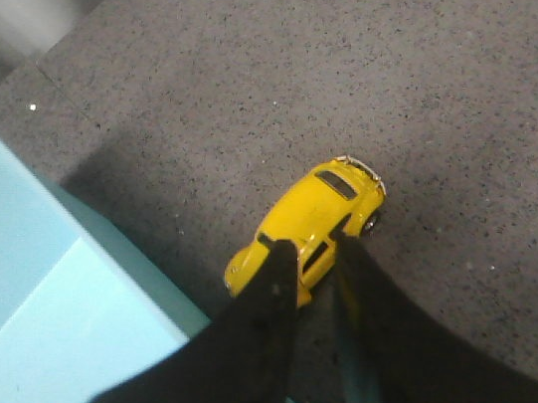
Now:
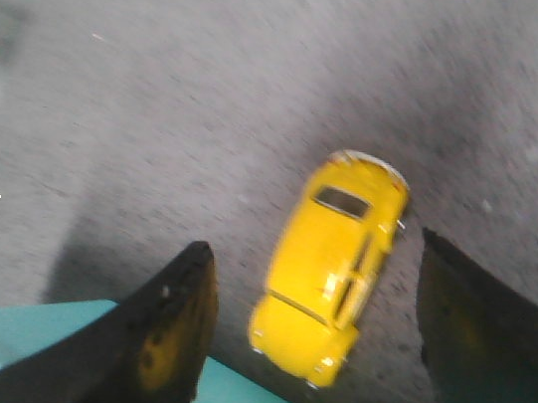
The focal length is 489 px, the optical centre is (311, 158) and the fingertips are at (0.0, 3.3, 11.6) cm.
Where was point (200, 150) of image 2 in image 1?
[228, 125]
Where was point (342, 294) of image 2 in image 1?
[316, 251]
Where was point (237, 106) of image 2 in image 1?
[269, 100]
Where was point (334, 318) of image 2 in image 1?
[302, 271]
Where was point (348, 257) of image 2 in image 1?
[329, 223]
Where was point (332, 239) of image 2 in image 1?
[321, 206]
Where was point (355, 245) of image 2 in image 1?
[338, 215]
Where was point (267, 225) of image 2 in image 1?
[263, 197]
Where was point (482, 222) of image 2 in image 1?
[432, 241]
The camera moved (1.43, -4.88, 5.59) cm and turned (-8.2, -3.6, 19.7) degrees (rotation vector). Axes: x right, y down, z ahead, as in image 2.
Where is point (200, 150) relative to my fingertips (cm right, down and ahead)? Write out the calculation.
Same point in image 1: (228, 125)
Lens distortion: small
Without the rotation = (228, 125) rotated by (8.2, 3.6, -19.7) degrees = (239, 81)
Disparity in y = 81 - 150 = -69 px
Pixels from centre = 81 - 158 = -77 px
Depth = (focal length × move down - pixels from centre × move ahead) / disparity = (489 × (-4.88) - (-77) × 5.59) / (-69) = (-2386.32 - (-430.43)) / (-69) = -1955.89 / (-69) = 28.3 cm
Right of the camera = (x - centre x) × depth / focal length = (200 - 311) × 28.3 / 489 = -6.4 cm
Down from the camera = (y - centre y) × depth / focal length = (150 - 158) × 28.3 / 489 = -0.5 cm
From the fingertips = (right, down, depth) - fingertips = (-6.4, -0.5, 28.3) - (0.0, 3.3, 11.6) = (-6.4, -3.8, 16.7) cm
If I closed now, would that point be between the fingertips? no
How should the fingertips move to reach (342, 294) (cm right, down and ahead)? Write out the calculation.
Same point in image 1: (316, 251)
Lens distortion: small
Without the rotation = (316, 251) rotated by (8.2, 3.6, -19.7) degrees = (365, 169)
Disparity in y = 169 - 294 = -125 px
Pixels from centre = 169 - 158 = 11 px
Depth = (focal length × move down - pixels from centre × move ahead) / disparity = (489 × (-4.88) - 11 × 5.59) / (-125) = (-2386.32 - 61.49) / (-125) = -2447.81 / (-125) = 19.6 cm
Right of the camera = (x - centre x) × depth / focal length = (342 - 311) × 19.6 / 489 = 1.2 cm
Down from the camera = (y - centre y) × depth / focal length = (294 - 158) × 19.6 / 489 = 5.5 cm
From the fingertips = (right, down, depth) - fingertips = (1.2, 5.5, 19.6) - (0.0, 3.3, 11.6) = (1.2, 2.2, 8.0) cm
If I closed now, would that point be between the fingertips? no
